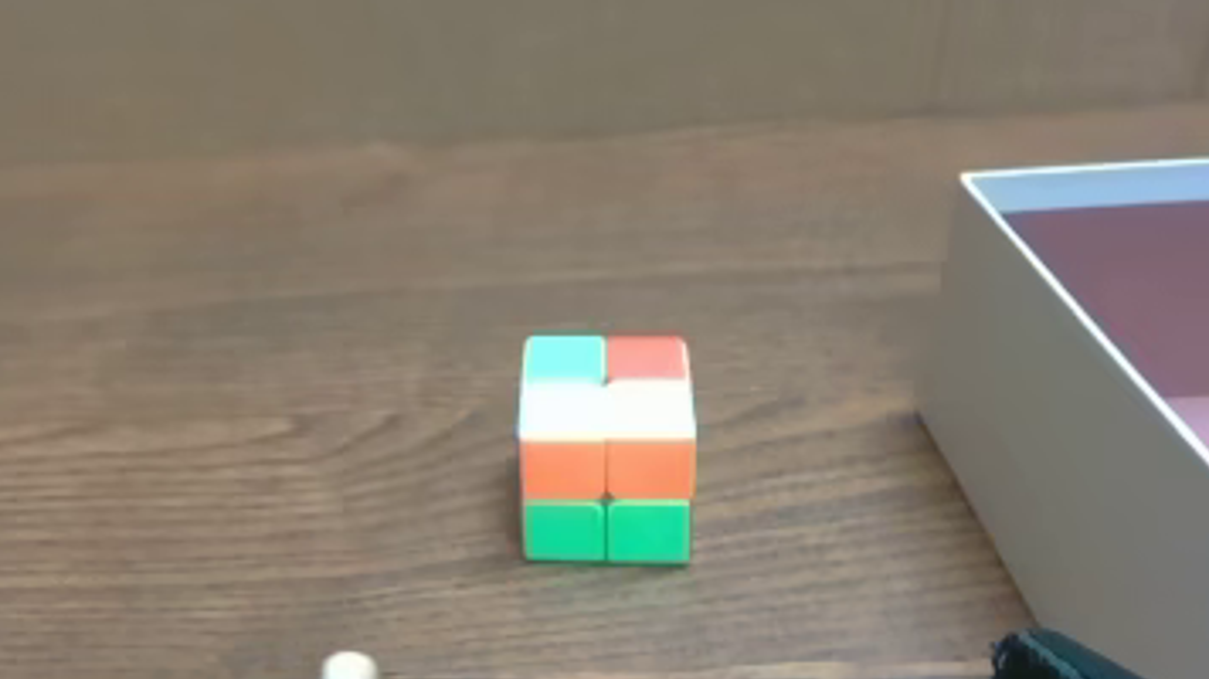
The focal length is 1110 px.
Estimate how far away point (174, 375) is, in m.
0.434
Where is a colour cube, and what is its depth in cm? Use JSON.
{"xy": [606, 388], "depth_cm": 32.1}
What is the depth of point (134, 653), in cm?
31.3
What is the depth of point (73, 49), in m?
0.584
